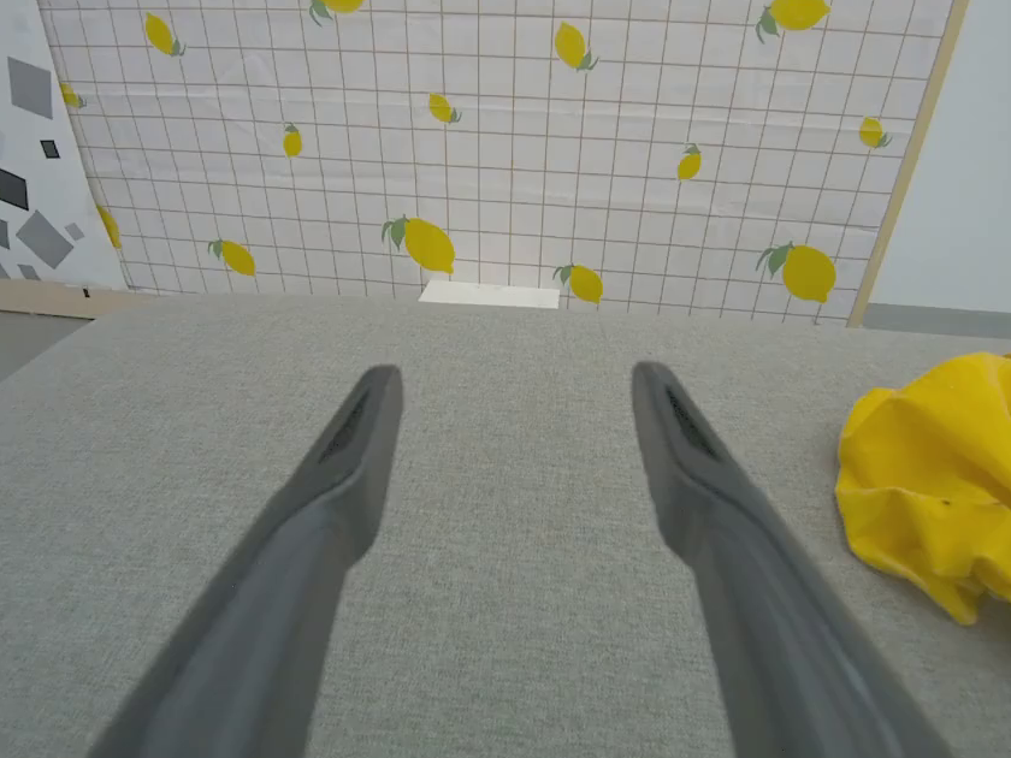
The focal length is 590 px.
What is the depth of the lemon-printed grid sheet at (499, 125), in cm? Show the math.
Real span ~ 119.4 cm
Endpoints: (81, 105), (907, 145)
Span in the image = sqrt((907 - 81)**2 + (145 - 105)**2) = 827 px
Distance = focal length * real span / span in the image = 590 * 119.4 / 827 = 85.2 cm
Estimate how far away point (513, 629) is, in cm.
20.3
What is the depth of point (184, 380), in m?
0.341
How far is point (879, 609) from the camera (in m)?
0.208
